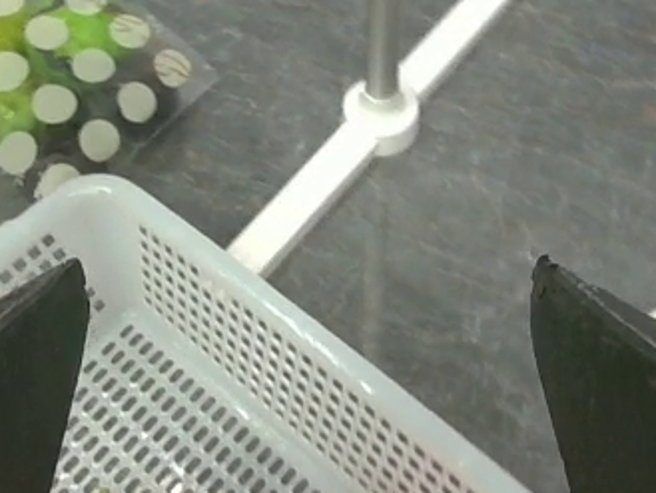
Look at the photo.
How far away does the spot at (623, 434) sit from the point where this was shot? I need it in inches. The estimated depth of the spot at (623, 434) from the camera is 4.3 in.
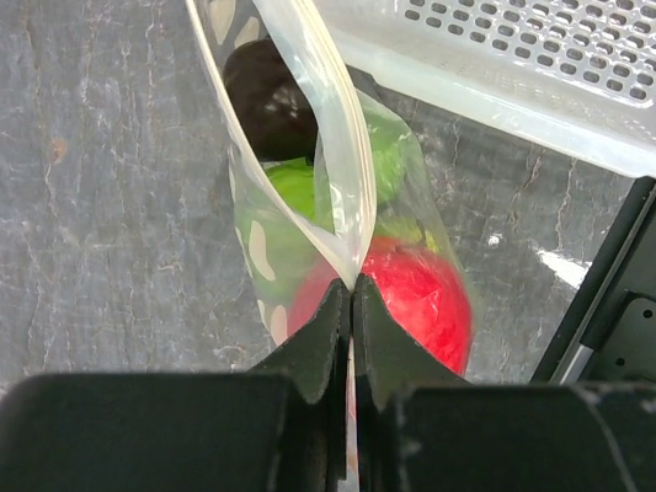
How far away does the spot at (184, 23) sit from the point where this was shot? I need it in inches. The estimated depth of the spot at (184, 23) from the camera is 14.7 in.
